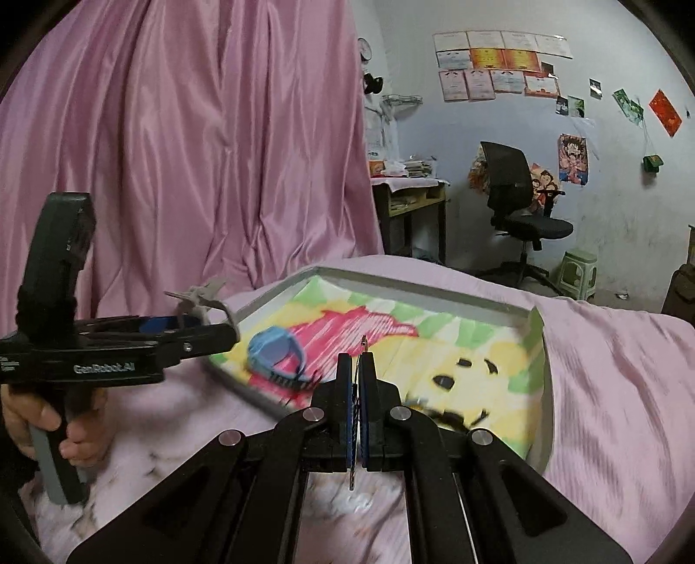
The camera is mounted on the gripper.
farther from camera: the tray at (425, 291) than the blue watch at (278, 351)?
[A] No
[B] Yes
[B]
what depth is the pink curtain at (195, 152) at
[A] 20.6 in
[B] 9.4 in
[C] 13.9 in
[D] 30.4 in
[A]
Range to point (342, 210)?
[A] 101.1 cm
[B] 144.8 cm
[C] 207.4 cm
[A]
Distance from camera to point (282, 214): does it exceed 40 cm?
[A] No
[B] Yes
[B]
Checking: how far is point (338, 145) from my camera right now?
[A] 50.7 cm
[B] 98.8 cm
[B]
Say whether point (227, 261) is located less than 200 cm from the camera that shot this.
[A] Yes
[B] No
[A]
